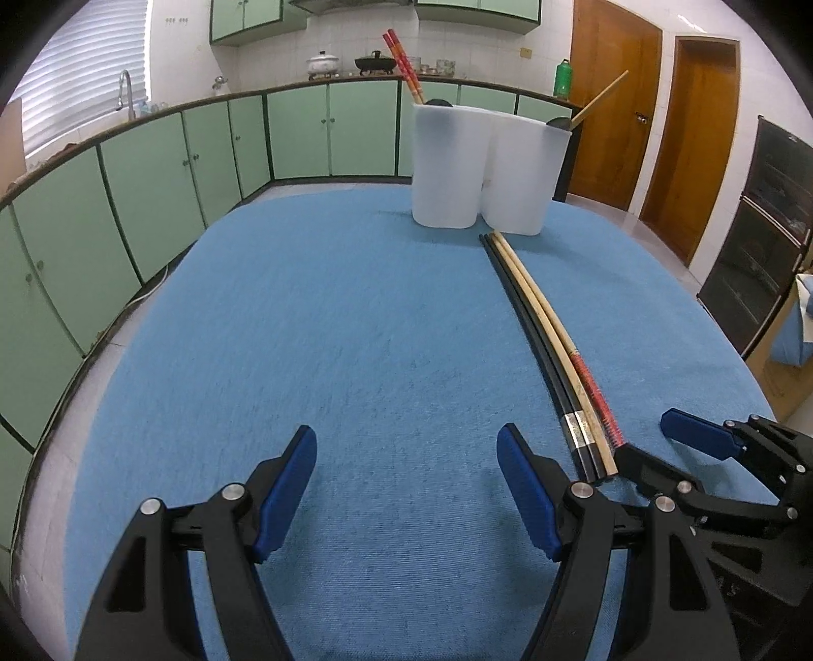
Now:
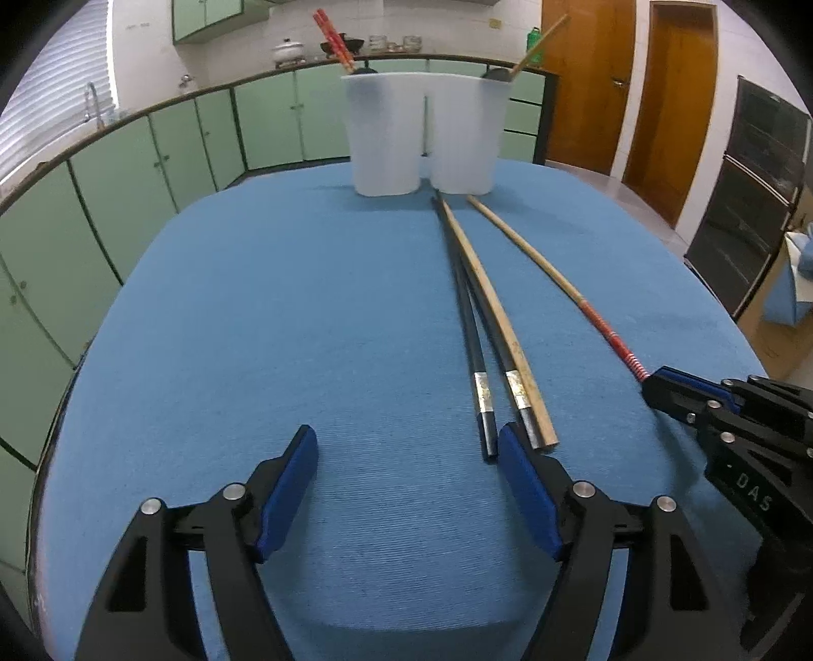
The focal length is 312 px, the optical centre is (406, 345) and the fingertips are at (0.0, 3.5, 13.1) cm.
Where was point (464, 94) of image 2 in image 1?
[528, 138]
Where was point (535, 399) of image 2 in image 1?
[598, 437]
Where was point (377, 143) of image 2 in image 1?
[443, 176]
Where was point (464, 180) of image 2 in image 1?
[516, 220]
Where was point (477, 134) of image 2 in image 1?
[535, 177]
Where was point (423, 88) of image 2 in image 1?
[491, 127]
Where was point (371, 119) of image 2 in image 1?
[439, 152]
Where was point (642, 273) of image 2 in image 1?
[673, 322]
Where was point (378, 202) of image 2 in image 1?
[432, 233]
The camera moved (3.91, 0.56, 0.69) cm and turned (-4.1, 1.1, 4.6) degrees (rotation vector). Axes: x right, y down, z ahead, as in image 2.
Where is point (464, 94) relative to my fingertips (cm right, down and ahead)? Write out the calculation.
Same point in image 1: (528, 138)
Lens distortion: too large to triangulate
Depth by eye ≈ 19.4 cm
Right of the camera ≈ 4.8 cm
Down from the camera ≈ -20.9 cm
From the fingertips = (right, down, depth) − fingertips = (4.8, -20.9, 19.4) − (0.0, 3.5, 13.1) = (4.8, -24.4, 6.3) cm
Between the fingers? no
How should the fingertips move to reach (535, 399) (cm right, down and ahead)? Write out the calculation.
Same point in image 1: (598, 437)
Lens distortion: too large to triangulate
Depth by eye ≈ 12.9 cm
Right of the camera ≈ 5.8 cm
Down from the camera ≈ 2.4 cm
From the fingertips = (right, down, depth) − fingertips = (5.8, 2.4, 12.9) − (0.0, 3.5, 13.1) = (5.8, -1.1, -0.2) cm
Between the fingers? no
